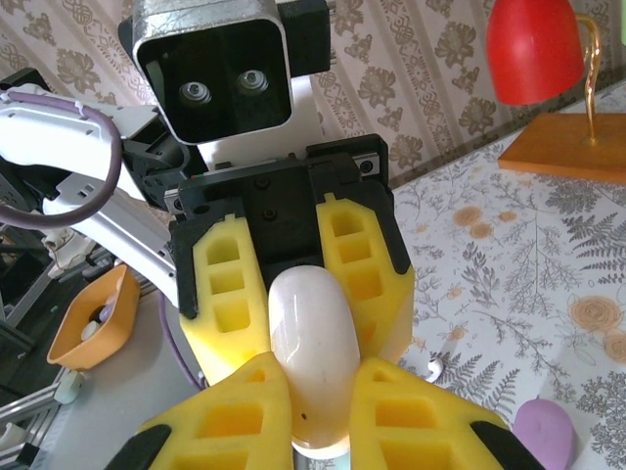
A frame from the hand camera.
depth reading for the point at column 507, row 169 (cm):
57.7
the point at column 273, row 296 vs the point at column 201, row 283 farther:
point at column 201, row 283
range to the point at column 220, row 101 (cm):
12.0
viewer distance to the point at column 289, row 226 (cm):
15.6
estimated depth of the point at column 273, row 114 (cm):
12.8
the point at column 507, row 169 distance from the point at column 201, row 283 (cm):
57.4
